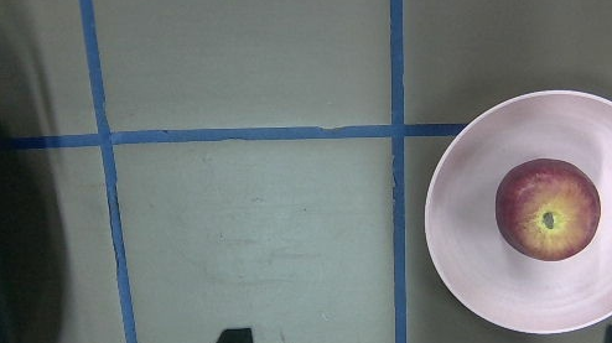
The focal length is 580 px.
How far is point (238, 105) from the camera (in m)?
0.466
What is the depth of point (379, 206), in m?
0.484
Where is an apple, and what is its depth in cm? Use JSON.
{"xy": [546, 199], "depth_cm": 40.9}
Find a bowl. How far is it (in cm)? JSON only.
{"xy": [519, 292], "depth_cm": 49.3}
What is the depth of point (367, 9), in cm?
44.8
